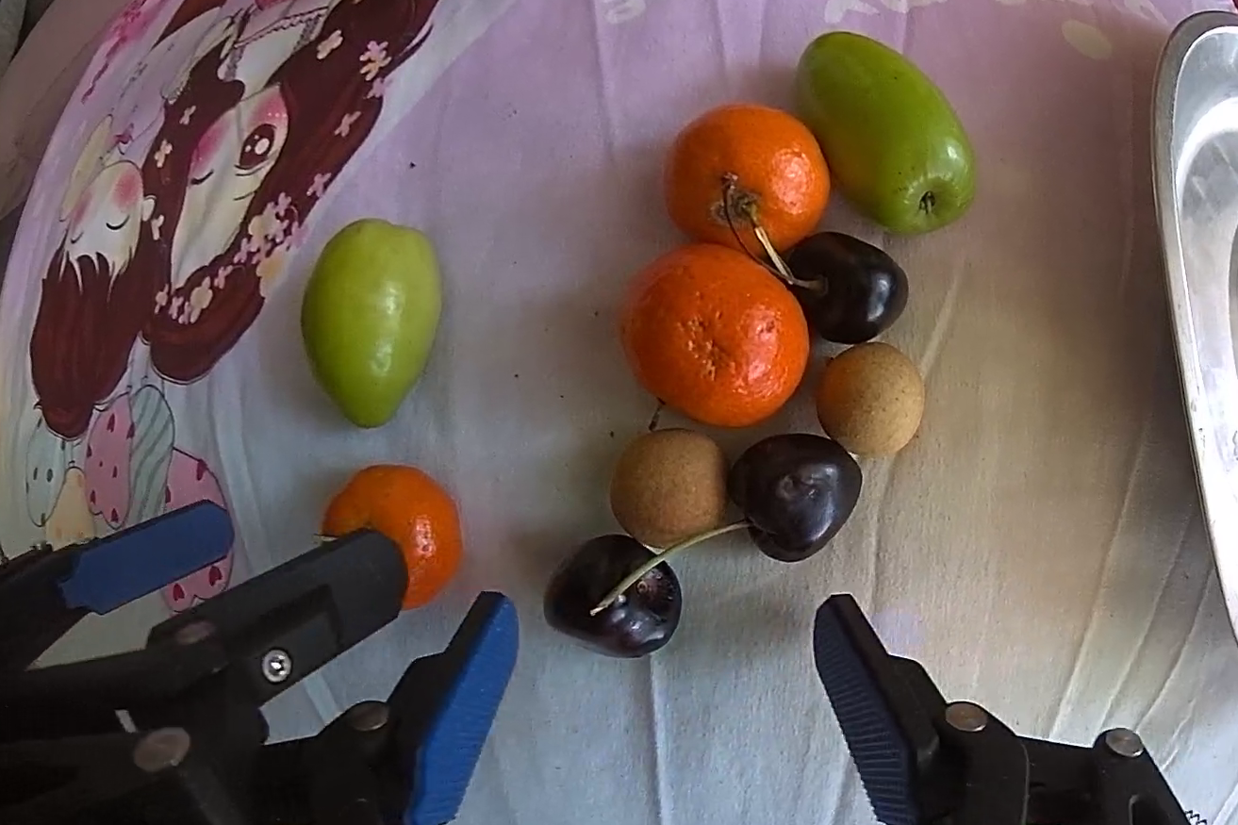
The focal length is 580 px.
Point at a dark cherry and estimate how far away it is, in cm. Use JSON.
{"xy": [793, 488], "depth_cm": 11.6}
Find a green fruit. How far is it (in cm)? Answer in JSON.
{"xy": [898, 152], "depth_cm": 10.7}
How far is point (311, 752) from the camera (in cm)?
6.3
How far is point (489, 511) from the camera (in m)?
0.144
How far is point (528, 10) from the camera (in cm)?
14.7
